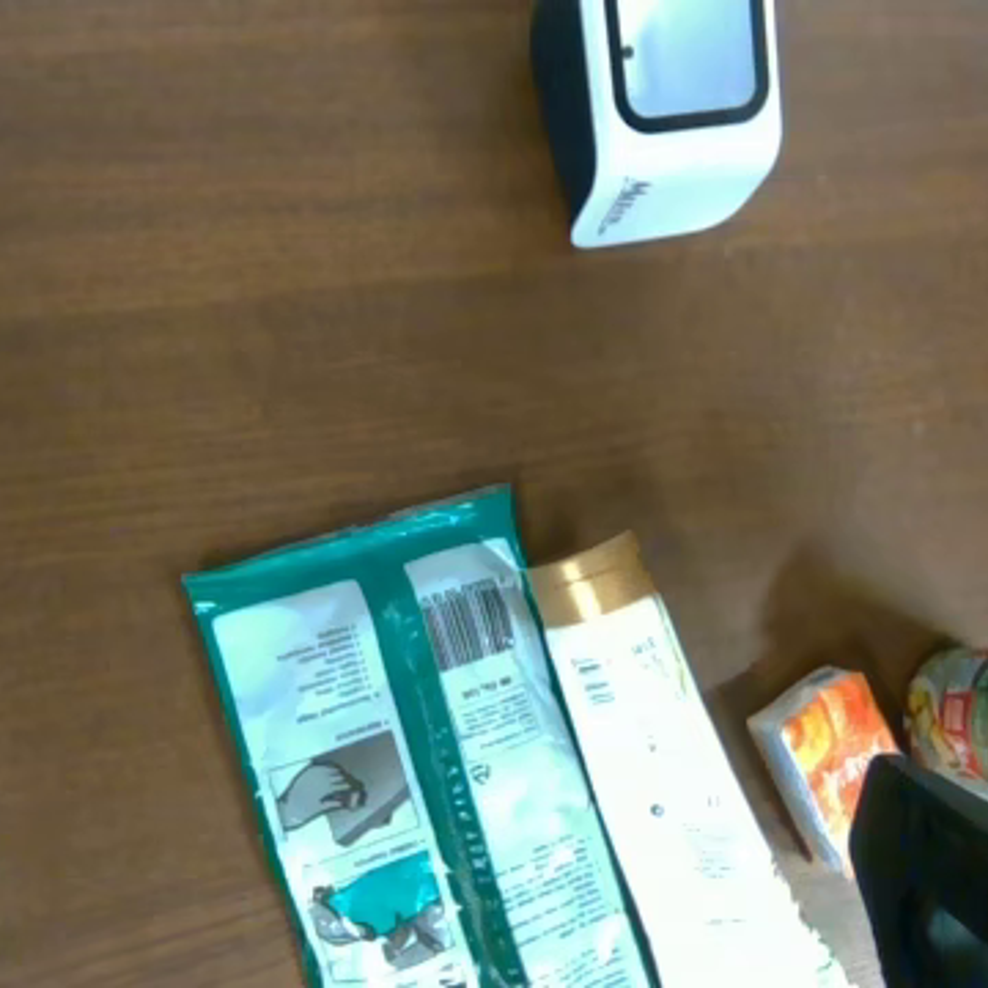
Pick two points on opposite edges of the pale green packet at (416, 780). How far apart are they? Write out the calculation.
Physical size ≈ 12.8 cm
Endpoints: (263, 825), (568, 737)
Size in the image = √((568 − 263)² + (825 − 737)²) = 317 px
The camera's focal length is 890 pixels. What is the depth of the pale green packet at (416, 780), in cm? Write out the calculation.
Distance = focal length × physical size ÷ size in the image = 890 × 12.8 ÷ 317 = 35.9 cm
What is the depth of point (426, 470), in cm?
39.4
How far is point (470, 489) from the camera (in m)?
0.395
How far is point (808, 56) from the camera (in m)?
0.474
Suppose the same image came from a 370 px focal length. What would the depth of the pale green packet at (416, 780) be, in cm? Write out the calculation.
Distance = focal length × physical size ÷ size in the image = 370 × 12.8 ÷ 317 = 14.9 cm
